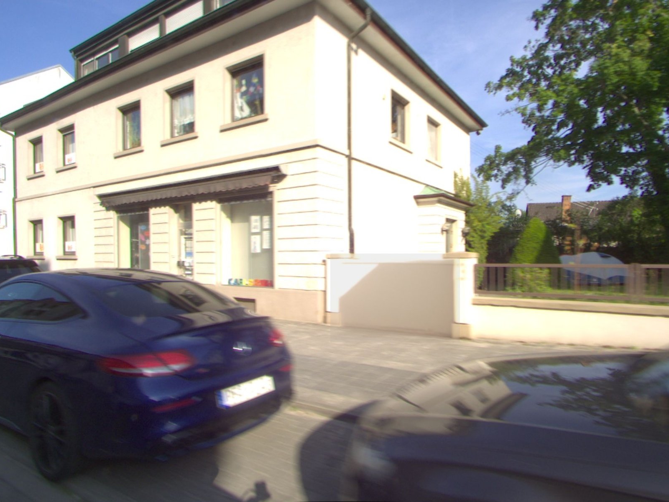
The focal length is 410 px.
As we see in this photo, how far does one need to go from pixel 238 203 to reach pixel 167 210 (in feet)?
7.55

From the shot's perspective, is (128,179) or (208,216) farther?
(128,179)

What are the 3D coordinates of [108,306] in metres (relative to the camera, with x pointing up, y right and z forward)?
(-0.39, -1.68, 3.09)

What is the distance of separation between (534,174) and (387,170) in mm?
11327

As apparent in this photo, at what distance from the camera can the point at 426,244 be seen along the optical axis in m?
13.1

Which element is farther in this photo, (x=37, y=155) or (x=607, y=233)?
(x=607, y=233)

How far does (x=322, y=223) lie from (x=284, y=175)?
149 centimetres

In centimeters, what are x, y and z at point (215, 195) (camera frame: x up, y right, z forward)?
(139, -308, 1081)

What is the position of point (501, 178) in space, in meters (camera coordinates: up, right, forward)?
(3.22, 7.69, 18.71)

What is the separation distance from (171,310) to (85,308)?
623 mm

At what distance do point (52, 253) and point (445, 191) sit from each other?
1525 cm

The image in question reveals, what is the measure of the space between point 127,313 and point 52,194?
53.6 feet

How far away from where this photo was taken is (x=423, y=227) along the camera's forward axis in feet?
43.2

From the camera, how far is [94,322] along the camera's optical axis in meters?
2.97

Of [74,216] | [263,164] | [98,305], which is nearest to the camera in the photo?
[98,305]

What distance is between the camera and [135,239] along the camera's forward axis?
46.8 ft

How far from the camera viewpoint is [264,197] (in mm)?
9947

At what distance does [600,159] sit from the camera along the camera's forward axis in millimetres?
17148

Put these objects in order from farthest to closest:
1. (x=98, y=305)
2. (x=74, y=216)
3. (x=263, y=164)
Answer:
(x=74, y=216) → (x=263, y=164) → (x=98, y=305)

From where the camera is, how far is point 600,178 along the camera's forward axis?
57.6 feet

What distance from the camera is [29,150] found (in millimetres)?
17536

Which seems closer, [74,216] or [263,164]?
[263,164]

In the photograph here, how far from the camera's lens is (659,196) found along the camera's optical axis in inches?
597
